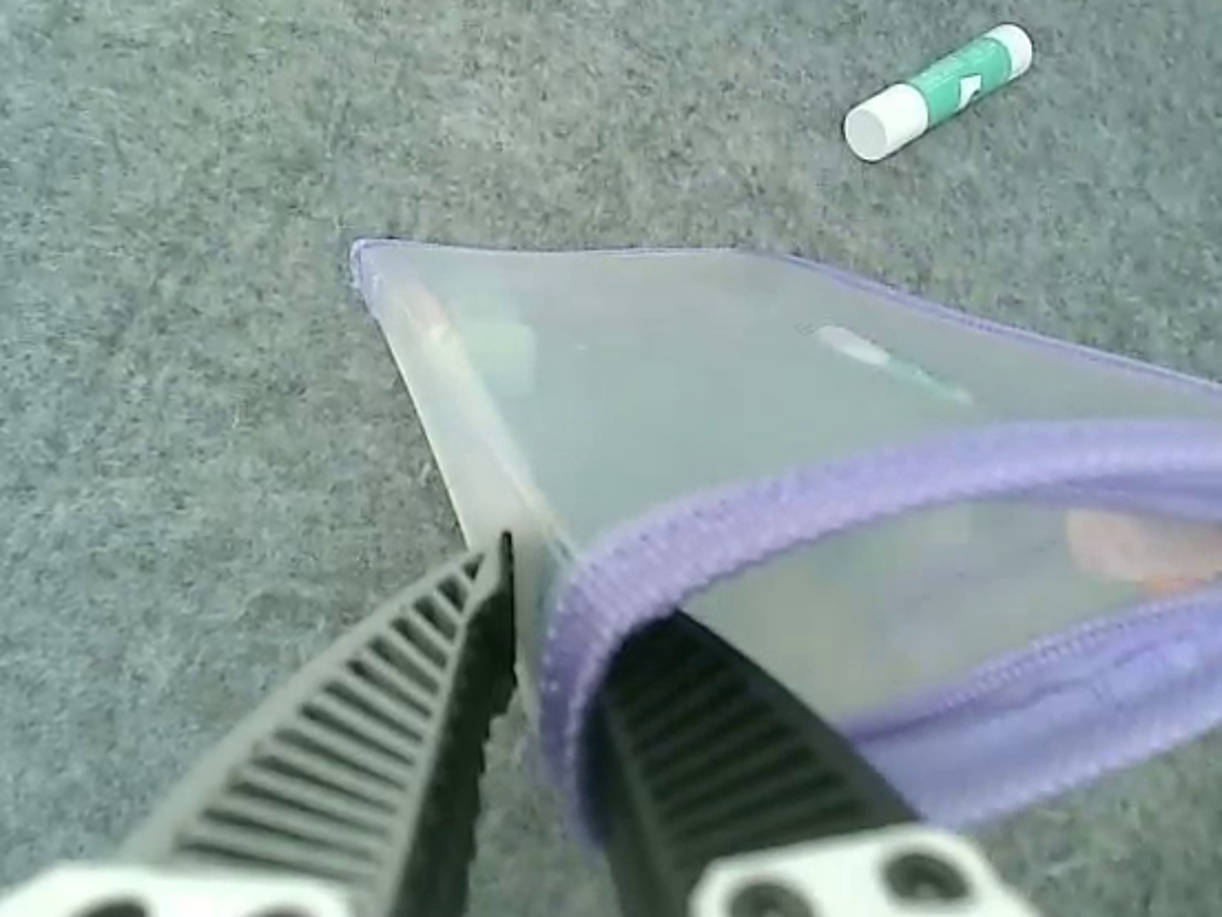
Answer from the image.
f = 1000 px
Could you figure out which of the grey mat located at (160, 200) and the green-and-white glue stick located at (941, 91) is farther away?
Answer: The green-and-white glue stick is further away.
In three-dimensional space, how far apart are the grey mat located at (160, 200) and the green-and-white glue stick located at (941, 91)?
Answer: Best guess: 26.9 centimetres.
